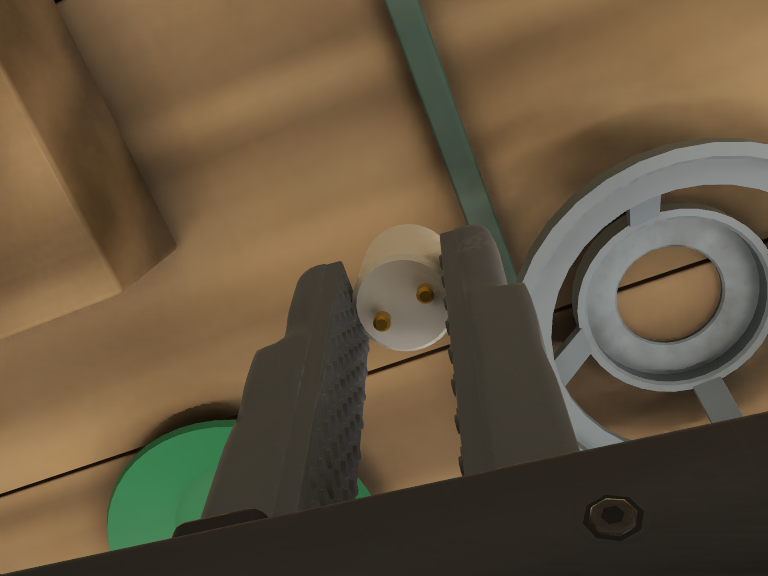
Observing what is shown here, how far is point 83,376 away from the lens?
27.8cm

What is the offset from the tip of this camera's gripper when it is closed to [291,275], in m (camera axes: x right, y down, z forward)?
(-0.038, -0.004, 0.102)

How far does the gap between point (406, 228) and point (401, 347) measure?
29 mm

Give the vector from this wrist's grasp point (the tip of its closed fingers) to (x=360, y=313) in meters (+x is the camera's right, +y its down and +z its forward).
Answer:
(-0.009, 0.006, -0.006)

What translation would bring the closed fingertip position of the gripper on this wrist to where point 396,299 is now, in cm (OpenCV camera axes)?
(-0.2, 0.3, -0.8)

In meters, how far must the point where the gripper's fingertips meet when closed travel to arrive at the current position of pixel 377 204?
0.096

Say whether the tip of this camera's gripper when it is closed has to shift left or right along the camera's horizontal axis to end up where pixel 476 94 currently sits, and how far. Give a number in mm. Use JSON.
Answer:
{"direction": "right", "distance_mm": 26}

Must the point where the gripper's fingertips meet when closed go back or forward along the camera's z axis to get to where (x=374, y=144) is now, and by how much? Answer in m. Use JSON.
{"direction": "forward", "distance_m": 0.085}

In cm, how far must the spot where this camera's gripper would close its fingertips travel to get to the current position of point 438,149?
9.7

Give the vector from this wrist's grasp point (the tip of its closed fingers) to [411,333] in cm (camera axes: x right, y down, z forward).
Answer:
(0.2, 1.0, -0.5)

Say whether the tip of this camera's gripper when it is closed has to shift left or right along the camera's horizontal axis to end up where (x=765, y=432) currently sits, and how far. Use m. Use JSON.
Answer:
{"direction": "right", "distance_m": 0.029}

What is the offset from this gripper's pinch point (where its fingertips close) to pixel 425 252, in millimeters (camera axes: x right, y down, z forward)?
(5, -7, -6)

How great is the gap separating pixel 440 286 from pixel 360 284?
0.017m

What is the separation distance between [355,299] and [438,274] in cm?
1.8

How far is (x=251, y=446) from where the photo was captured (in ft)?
0.339

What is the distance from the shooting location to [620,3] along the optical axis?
8.70 inches

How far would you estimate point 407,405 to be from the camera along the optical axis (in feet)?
0.894

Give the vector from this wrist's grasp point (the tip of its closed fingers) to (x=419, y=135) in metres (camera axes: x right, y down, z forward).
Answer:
(0.008, -0.051, 0.083)

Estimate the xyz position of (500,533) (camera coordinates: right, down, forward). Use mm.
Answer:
(10, 21, 61)

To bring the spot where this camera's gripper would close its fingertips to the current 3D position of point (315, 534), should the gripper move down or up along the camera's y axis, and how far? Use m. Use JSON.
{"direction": "down", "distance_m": 0.024}
